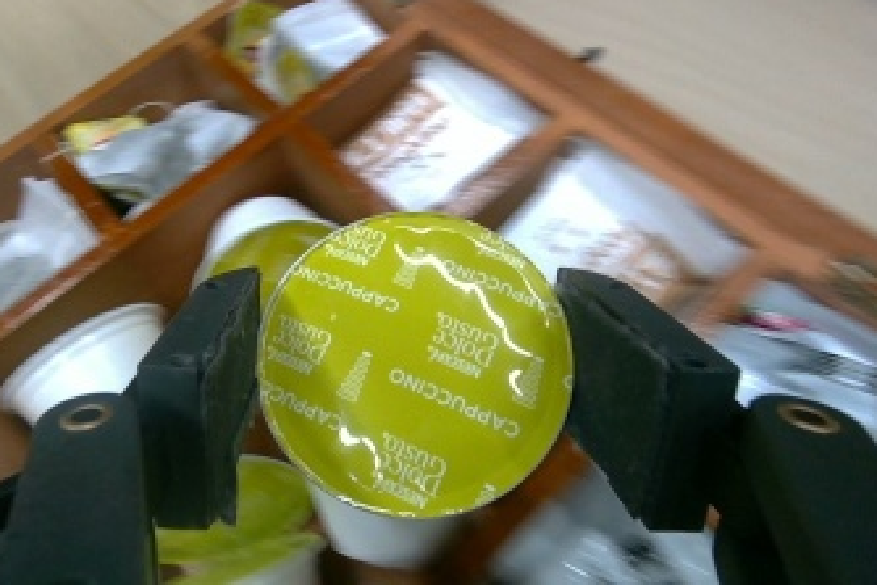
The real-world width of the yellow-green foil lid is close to 47 millimetres.
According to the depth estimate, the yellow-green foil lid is 85 millimetres from the camera.
